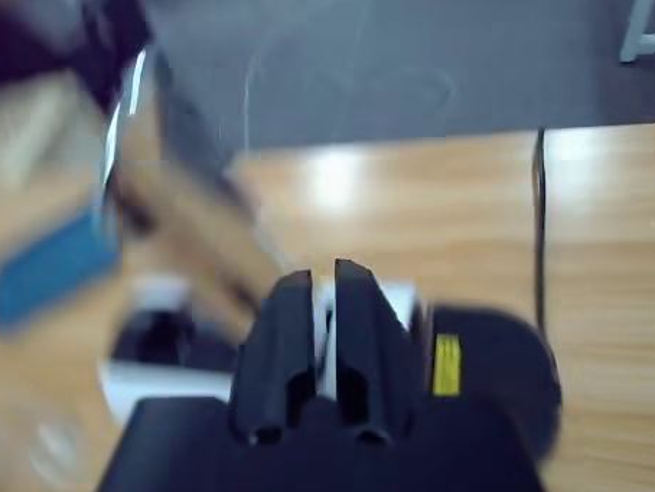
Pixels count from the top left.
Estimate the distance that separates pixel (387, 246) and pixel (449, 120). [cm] ~129.0 cm.
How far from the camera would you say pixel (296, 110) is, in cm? ~193.7 cm.
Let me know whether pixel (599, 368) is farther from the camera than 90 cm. No.
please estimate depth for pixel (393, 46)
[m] ~2.000 m.
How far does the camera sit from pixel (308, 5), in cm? ~239.7 cm.
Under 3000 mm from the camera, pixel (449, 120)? Yes.
